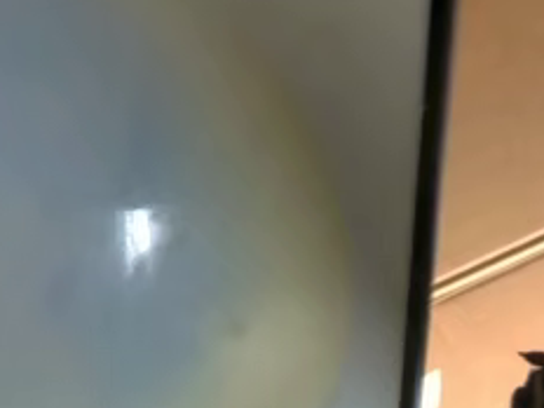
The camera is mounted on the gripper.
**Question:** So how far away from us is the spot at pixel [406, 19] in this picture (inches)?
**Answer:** 2.6 in.

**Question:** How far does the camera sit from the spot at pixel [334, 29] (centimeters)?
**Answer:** 6.5 cm.

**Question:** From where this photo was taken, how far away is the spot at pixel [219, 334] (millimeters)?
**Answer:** 82 mm.

